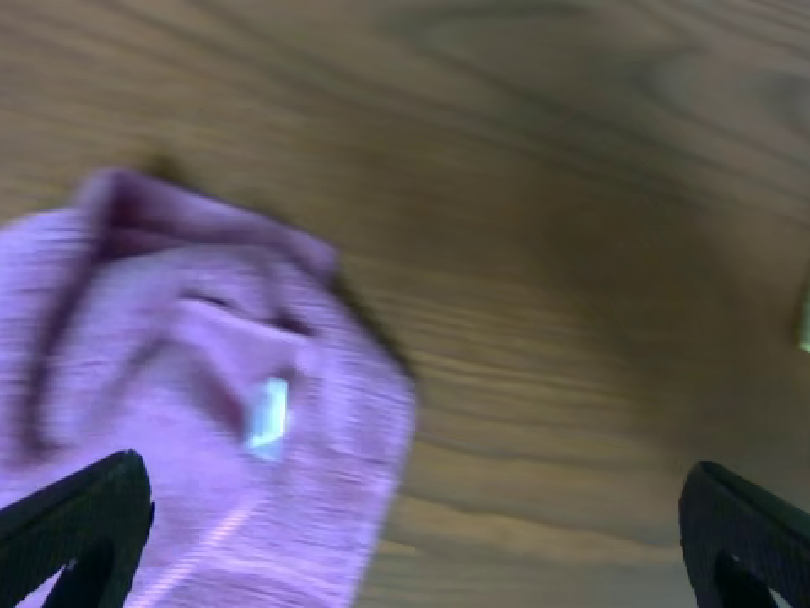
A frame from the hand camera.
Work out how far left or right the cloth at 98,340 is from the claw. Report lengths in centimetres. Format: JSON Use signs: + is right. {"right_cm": -12.1}
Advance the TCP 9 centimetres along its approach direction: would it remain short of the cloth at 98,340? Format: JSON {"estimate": true}
